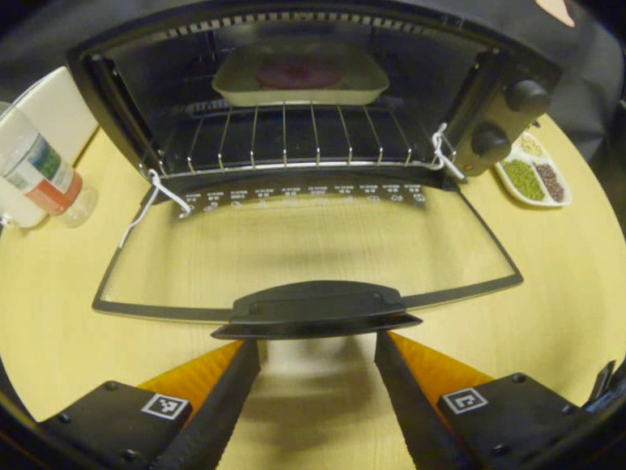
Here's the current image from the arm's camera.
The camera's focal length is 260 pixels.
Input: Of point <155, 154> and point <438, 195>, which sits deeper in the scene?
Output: point <438, 195>
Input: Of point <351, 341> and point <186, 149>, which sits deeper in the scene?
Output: point <186, 149>
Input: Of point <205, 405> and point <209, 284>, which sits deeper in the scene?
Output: point <209, 284>
